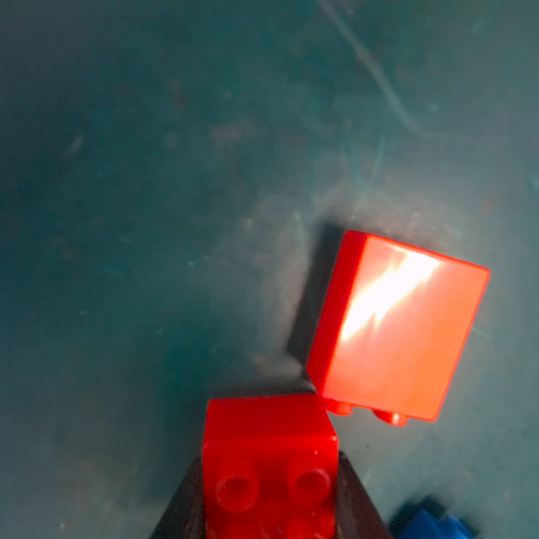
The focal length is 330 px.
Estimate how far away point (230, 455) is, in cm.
7.5
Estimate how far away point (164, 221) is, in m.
0.084
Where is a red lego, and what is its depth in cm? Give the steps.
Position in the image: (271, 442)
Endpoints: (203, 468), (337, 468)
Size in the image = 337 - 203 = 134 px
True size: about 3.1 cm
Depth = focal length * true size / size in the image = 330 * 3.1 / 134 = 7.6 cm
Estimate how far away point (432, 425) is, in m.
0.104
